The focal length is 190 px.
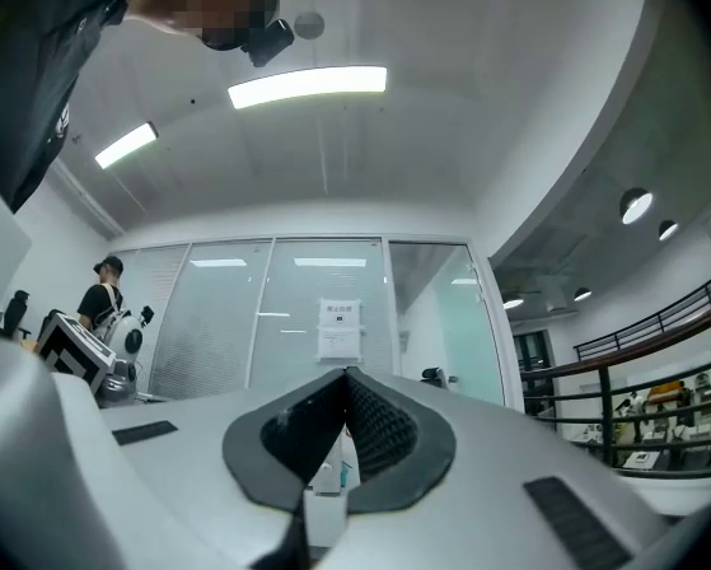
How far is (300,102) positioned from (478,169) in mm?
2132

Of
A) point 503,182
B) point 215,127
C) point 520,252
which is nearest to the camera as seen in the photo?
point 503,182

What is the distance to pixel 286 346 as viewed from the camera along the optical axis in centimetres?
138.2

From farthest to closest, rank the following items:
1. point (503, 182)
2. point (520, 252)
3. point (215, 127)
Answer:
point (520, 252)
point (215, 127)
point (503, 182)

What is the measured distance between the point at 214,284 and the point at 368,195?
6.268 feet

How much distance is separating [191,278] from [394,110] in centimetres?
287.8

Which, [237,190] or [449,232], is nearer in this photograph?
[449,232]

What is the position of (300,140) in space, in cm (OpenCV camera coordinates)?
(-65.9, -176.6, 195.3)

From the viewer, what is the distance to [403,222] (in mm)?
1947

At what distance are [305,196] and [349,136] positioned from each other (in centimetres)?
92.5

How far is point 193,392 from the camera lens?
3.846 ft

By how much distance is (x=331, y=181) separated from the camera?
222.3 centimetres

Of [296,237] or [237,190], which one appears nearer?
[296,237]

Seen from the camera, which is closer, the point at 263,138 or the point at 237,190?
the point at 263,138

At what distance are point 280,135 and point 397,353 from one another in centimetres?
266.5

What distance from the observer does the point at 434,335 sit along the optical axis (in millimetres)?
2026

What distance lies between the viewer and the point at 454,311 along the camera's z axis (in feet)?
6.533

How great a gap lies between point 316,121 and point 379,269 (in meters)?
1.860

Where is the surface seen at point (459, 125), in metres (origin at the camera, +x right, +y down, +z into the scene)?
(1.291, -1.912, 1.758)

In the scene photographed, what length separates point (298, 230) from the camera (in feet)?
6.134

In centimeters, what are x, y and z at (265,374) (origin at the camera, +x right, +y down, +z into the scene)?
(-66.2, 67.2, 128.3)

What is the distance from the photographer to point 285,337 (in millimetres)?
1410

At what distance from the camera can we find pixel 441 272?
2.111 metres
